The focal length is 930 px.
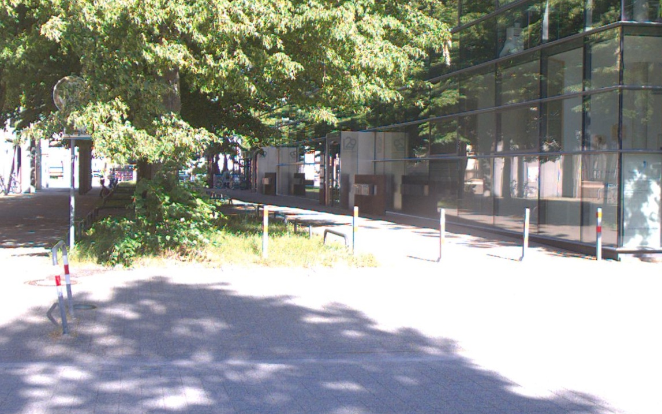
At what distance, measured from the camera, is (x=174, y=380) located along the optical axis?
7604 mm

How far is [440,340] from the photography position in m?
9.67

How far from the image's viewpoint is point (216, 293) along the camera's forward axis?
40.3ft

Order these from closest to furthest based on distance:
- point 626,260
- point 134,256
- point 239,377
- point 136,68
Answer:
point 239,377
point 136,68
point 134,256
point 626,260

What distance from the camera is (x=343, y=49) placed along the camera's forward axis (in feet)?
51.8

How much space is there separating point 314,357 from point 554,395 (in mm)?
2562

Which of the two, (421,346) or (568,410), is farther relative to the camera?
(421,346)

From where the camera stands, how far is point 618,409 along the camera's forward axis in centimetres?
679

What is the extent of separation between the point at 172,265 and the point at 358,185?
17.1 m

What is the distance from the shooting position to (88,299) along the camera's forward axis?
1150 centimetres

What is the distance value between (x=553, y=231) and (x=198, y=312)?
45.7 ft

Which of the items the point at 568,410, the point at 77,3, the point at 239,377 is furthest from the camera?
the point at 77,3

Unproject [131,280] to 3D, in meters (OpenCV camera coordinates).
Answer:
(-2.82, 0.99, 13.22)

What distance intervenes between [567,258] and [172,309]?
831cm

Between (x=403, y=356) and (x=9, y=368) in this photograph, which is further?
(x=403, y=356)

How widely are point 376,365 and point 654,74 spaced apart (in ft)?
46.8

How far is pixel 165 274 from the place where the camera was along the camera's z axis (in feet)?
46.0

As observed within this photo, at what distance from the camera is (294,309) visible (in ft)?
37.1

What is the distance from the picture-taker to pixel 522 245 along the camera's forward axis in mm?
19016

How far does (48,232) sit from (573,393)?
57.9 ft

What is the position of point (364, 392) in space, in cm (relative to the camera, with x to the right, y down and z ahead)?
(27, 140, 738)

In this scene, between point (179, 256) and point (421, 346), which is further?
point (179, 256)

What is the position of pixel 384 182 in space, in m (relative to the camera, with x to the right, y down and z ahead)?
(1.66, -0.74, 29.17)
